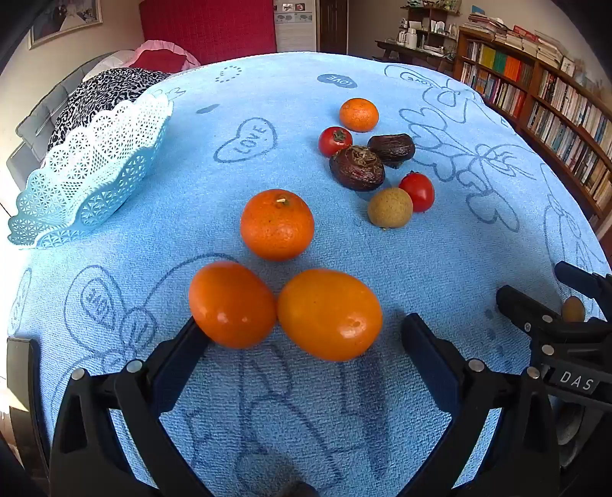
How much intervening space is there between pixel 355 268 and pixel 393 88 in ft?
1.170

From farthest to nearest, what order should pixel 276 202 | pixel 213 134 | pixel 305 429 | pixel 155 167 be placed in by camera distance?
pixel 213 134 > pixel 155 167 > pixel 276 202 > pixel 305 429

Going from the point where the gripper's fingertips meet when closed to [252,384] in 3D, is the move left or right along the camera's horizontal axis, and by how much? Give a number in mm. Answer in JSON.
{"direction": "left", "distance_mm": 23}

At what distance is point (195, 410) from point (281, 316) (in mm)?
63

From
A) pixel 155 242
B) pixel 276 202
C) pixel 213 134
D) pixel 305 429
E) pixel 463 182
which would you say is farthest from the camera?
pixel 213 134

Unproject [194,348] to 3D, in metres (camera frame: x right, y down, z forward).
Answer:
(-0.048, 0.043, 0.089)

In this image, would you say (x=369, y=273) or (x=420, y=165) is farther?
(x=420, y=165)

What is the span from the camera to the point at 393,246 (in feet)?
0.443

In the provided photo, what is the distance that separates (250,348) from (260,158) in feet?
0.498

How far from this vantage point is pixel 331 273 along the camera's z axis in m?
0.096

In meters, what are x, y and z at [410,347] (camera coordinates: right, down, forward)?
(0.049, 0.044, 0.093)

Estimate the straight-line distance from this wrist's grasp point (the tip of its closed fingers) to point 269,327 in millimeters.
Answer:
40

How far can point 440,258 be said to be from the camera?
0.129 meters

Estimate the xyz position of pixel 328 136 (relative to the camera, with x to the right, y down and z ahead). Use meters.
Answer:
(0.020, -0.090, 0.172)

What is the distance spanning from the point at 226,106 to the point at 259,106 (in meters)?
0.050

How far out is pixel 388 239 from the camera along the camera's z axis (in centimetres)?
13.8

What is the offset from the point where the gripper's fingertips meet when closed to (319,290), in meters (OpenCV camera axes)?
(0.006, -0.019, -0.042)

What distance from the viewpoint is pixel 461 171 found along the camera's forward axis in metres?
0.182

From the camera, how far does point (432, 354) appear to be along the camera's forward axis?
7.4 centimetres

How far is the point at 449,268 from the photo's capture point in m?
0.125

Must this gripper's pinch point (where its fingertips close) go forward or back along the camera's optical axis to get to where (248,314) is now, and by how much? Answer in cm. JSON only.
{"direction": "back", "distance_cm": 4.4}

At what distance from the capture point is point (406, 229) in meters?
0.143

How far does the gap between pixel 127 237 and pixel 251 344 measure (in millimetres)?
133

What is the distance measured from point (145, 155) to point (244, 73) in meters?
0.339

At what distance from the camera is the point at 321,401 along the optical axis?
0.086m

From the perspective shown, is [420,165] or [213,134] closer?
[420,165]

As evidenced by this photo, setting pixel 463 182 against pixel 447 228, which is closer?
pixel 447 228
